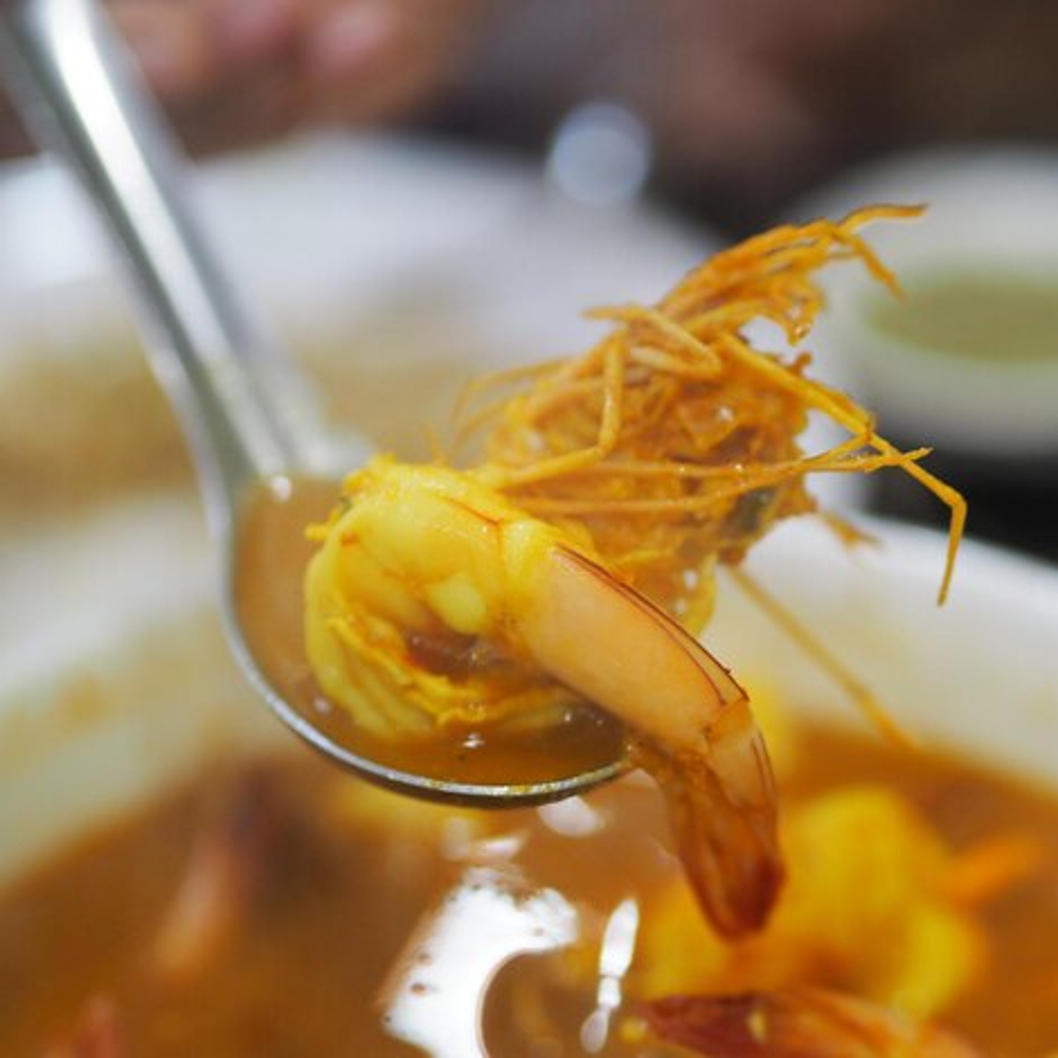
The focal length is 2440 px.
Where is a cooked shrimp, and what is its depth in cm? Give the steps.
Position in the image: (611, 548)
Endpoints: (422, 730), (874, 210)
Apparent span = sqrt((874 - 422)^2 + (730 - 210)^2) = 689 px
Actual span ≈ 6.6 cm
Depth = focal length * actual span / apparent span = 2440 * 6.6 / 689 = 23.4 cm
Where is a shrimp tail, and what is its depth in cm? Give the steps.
Position in the image: (671, 728)
Endpoints: (559, 548), (775, 899)
Apparent span = sqrt((775 - 559)^2 + (899 - 548)^2) = 412 px
Actual span ≈ 3.9 cm
Depth = focal length * actual span / apparent span = 2440 * 3.9 / 412 = 23.1 cm
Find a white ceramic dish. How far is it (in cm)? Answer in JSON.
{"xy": [1056, 246], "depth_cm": 54.5}
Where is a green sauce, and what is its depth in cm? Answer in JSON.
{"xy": [1018, 316], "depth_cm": 52.3}
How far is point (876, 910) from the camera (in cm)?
28.7
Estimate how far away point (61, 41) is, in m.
0.33
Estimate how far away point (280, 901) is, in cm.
30.4
